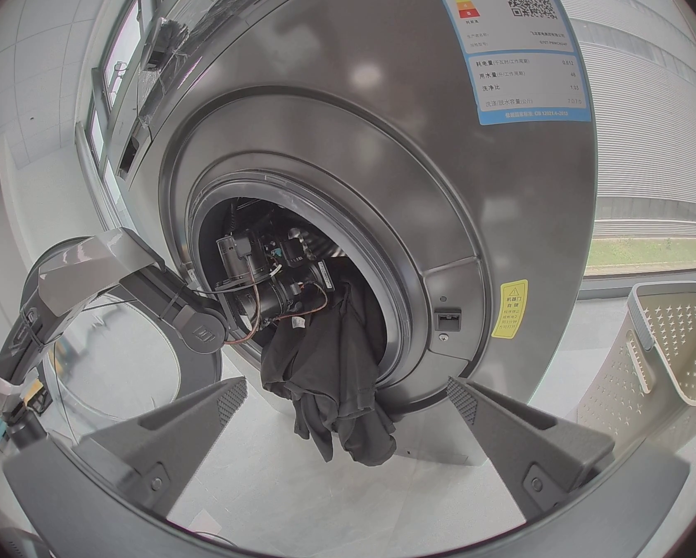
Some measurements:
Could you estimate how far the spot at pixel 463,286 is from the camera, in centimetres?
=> Approx. 14cm.
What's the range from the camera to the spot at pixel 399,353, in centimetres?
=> Approx. 20cm.
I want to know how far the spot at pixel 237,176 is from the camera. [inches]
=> Approx. 6in.
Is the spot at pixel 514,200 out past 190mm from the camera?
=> Nope.
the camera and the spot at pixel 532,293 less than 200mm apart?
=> Yep.
